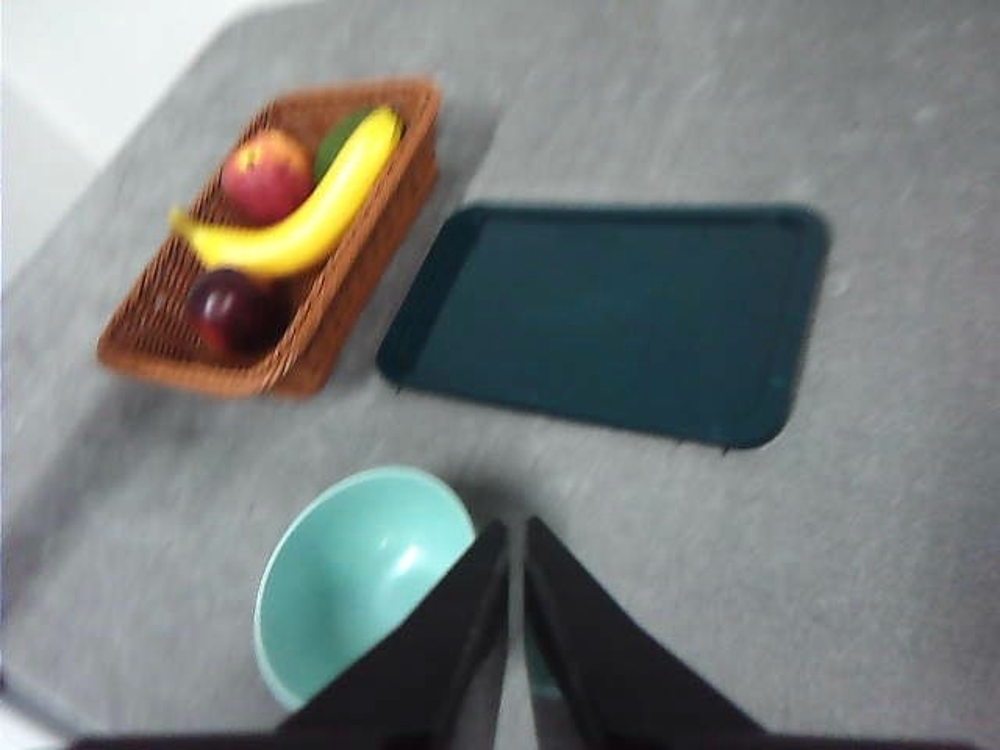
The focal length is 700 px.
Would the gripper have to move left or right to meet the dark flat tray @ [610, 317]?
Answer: From the hand's current position, the dark flat tray @ [610, 317] is to the right.
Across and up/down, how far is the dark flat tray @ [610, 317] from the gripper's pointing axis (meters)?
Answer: The in-plane displacement from the gripper axis to the dark flat tray @ [610, 317] amounts to 0.060 m to the right and 0.053 m down.
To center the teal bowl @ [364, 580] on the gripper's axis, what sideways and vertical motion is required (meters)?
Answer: In the tool frame, pointing the fingers straight at the teal bowl @ [364, 580] calls for a shift of 0.081 m to the left and 0.173 m down.
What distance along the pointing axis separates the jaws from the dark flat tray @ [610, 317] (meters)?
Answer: The dark flat tray @ [610, 317] lies ahead of the gripper tips, along the gripper axis, by 0.310 m.
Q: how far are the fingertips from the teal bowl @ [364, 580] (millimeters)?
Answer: Distance from the claw tips to the teal bowl @ [364, 580] is estimated at 287 mm.
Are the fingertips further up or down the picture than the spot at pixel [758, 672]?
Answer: In the picture, the fingertips appear further up.
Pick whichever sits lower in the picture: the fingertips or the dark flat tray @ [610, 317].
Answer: The fingertips are lower in the picture.
